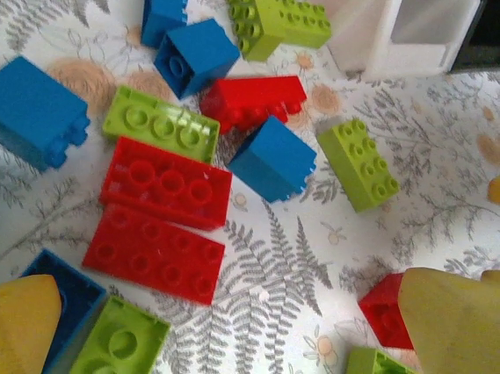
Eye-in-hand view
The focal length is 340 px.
Relative to my fingers, the blue brick at (20, 106) is on my left.
Projected onto the approach axis, the distance from the fingertips to the blue brick at (20, 106) comes to 3.0 in.
For the arm to point straight at the green brick at (141, 117), its up/down shift in the gripper's own frame is 0.4 in up.
To reach the red lego at (135, 247), the hand has to go left.
